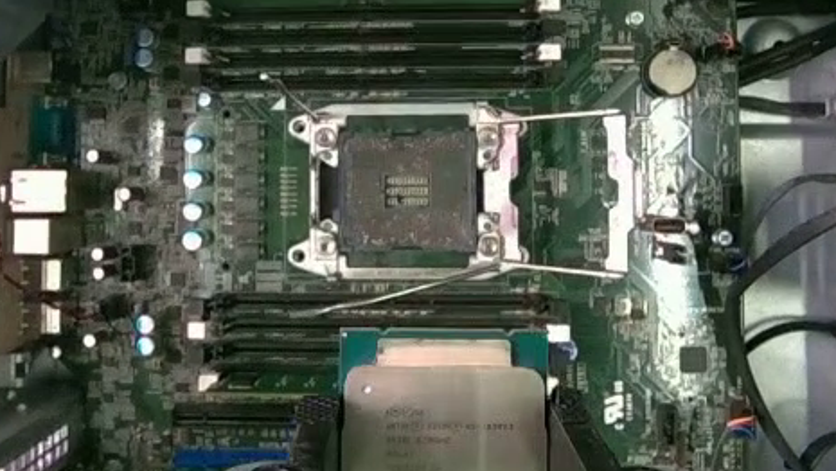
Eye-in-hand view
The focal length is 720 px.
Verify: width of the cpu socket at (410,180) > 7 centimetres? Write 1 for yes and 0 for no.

1

